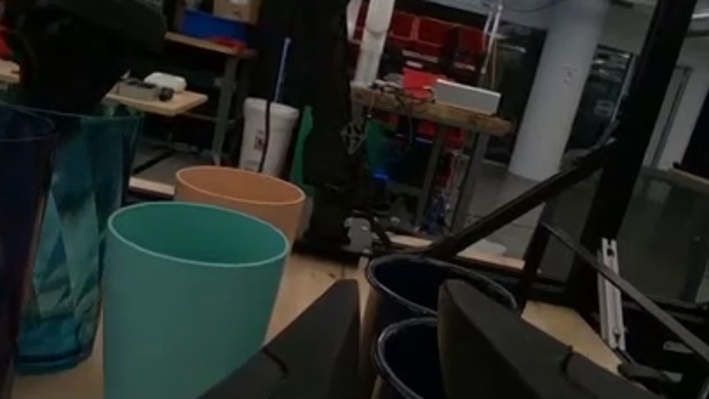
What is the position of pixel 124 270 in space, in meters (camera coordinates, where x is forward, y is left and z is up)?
(0.221, 0.090, -0.028)

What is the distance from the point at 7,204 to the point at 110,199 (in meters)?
0.104

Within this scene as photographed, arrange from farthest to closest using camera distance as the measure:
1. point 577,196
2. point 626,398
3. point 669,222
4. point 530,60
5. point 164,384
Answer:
point 530,60 → point 669,222 → point 577,196 → point 164,384 → point 626,398

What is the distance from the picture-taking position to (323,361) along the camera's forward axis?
0.231 ft

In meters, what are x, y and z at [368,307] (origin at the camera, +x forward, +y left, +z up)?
(0.355, -0.009, -0.068)

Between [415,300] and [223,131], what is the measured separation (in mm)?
3340

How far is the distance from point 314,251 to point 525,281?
383 mm

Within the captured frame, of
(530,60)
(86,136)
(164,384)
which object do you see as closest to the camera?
(164,384)

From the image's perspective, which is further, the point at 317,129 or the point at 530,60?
the point at 530,60

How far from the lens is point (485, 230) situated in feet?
2.505

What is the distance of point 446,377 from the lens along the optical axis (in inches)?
3.84

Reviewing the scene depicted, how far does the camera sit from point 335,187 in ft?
2.388

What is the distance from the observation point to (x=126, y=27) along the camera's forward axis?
29.0 cm

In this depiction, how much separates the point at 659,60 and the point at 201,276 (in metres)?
0.689

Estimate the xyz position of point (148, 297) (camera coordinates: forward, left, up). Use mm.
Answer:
(219, 80, -38)

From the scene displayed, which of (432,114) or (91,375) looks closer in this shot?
(91,375)

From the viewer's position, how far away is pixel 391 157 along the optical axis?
351.6 cm

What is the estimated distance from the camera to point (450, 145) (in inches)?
137.44

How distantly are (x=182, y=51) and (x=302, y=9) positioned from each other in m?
3.150

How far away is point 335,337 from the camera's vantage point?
3.07 inches

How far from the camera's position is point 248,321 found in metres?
0.233

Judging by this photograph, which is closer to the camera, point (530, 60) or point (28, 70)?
point (28, 70)

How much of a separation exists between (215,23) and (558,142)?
10.520ft
